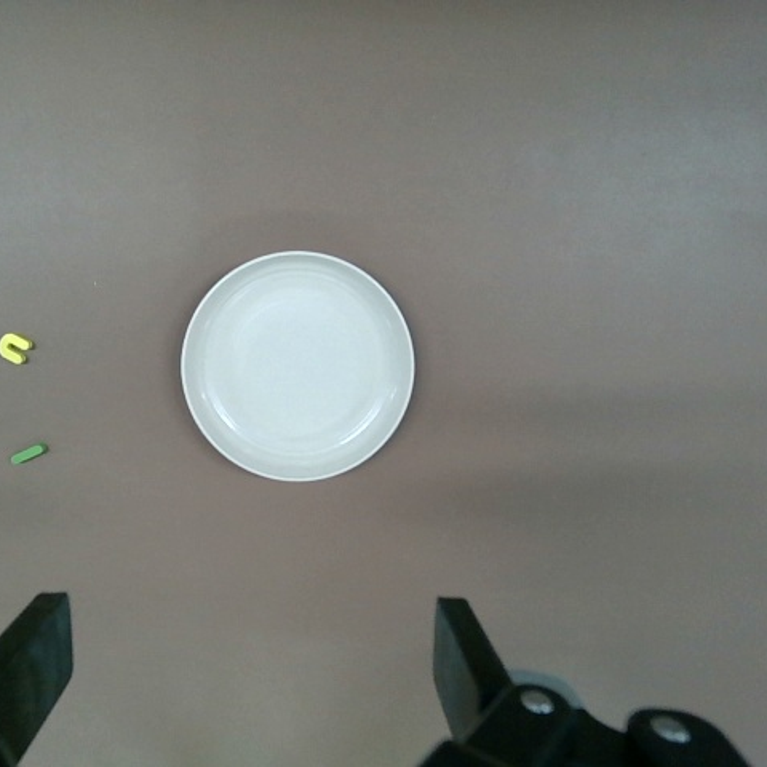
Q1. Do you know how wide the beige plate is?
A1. 7.8 in

